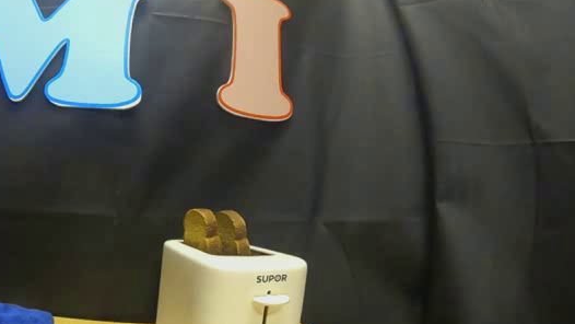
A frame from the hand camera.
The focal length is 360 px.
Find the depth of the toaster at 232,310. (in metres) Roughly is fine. Roughly 0.30 metres.
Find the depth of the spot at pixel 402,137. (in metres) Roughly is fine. Roughly 0.70 metres.
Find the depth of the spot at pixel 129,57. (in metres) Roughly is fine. Roughly 0.50 metres.
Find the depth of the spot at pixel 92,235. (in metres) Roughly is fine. Roughly 0.45 metres.
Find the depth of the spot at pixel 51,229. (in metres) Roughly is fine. Roughly 0.42 metres.
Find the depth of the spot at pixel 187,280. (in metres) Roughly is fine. Roughly 0.35 metres.
